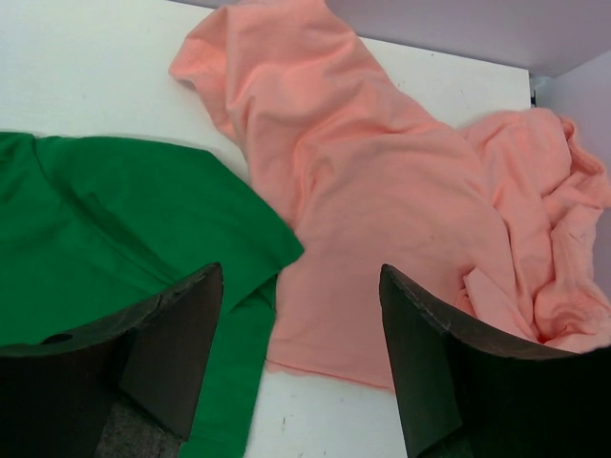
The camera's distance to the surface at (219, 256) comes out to 27 cm.
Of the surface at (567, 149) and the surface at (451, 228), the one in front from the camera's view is the surface at (451, 228).
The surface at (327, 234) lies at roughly 29 cm from the camera.
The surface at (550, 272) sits 34 cm from the camera.
